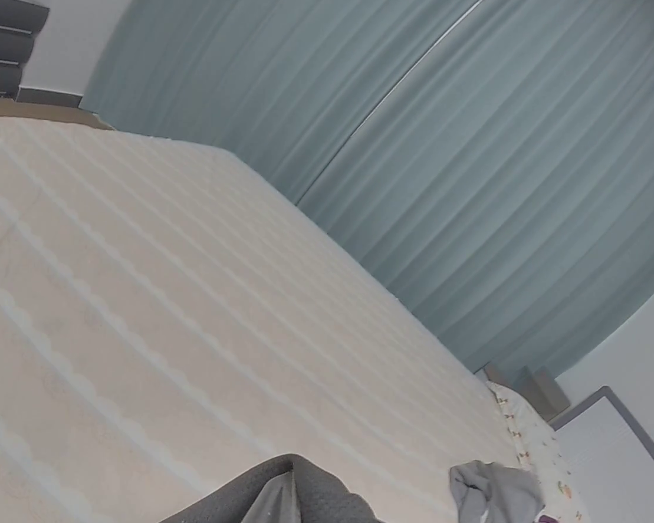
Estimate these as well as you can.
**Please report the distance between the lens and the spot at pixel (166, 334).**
30 cm

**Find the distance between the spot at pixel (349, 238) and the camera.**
150 cm

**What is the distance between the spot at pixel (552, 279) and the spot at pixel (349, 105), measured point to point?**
127 cm

